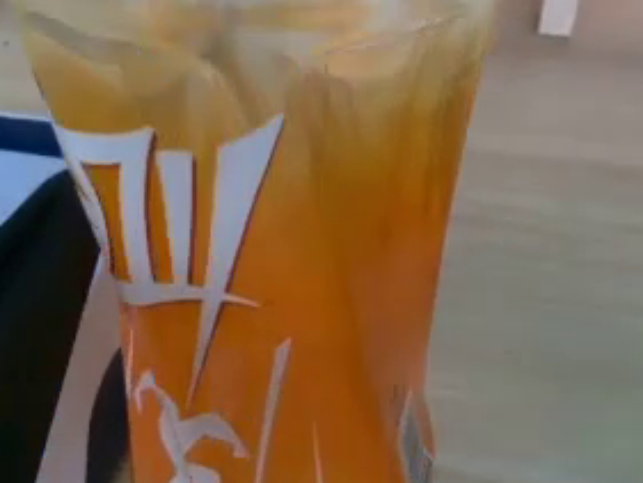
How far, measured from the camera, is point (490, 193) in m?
0.29

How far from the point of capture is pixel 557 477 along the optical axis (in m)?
0.21

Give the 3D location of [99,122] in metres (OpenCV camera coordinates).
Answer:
(-0.026, -0.014, 0.087)

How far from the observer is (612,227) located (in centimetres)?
28.1

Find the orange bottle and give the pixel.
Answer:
(278, 257)

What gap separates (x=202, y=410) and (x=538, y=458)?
4.94 inches

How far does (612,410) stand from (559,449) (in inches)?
0.89

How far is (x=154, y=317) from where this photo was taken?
0.11 m

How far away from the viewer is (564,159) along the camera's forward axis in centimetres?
31.1

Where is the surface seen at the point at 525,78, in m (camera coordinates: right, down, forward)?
(0.099, -0.079, 0.360)

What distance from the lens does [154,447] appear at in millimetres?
134

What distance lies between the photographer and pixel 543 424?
21.9 centimetres

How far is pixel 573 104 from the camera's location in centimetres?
34.2
